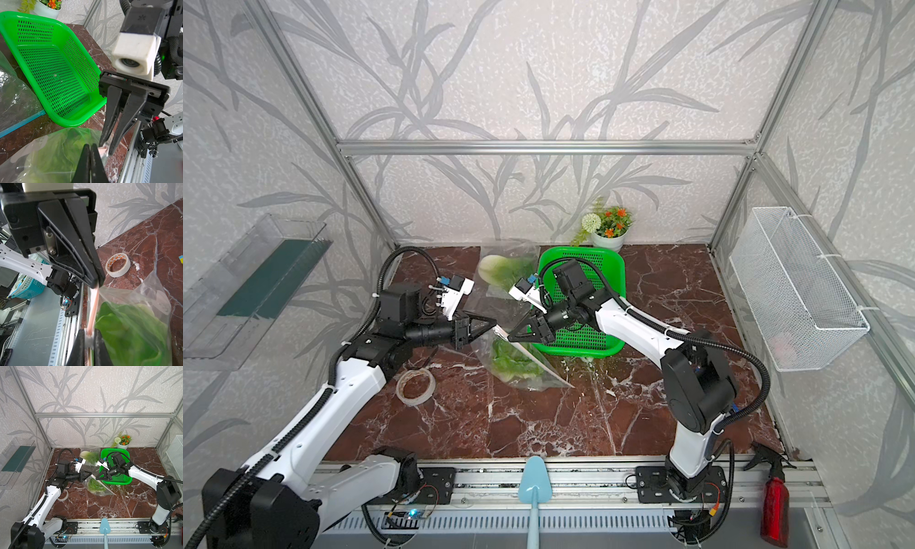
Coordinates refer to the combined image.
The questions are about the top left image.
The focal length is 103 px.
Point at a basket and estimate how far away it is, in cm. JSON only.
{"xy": [48, 76], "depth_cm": 38.6}
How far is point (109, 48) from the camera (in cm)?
79.5
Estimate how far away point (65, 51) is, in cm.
48.3
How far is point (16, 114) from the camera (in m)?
0.273
